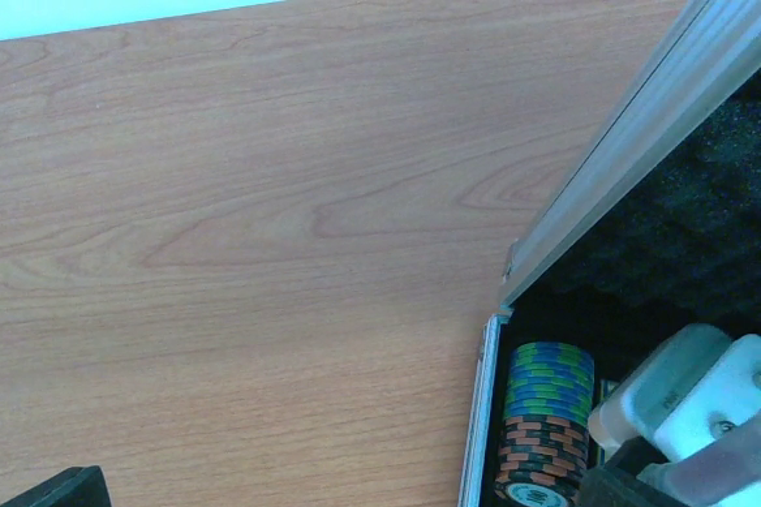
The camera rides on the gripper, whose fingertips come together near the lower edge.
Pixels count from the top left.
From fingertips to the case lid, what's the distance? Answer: 11.2 centimeters
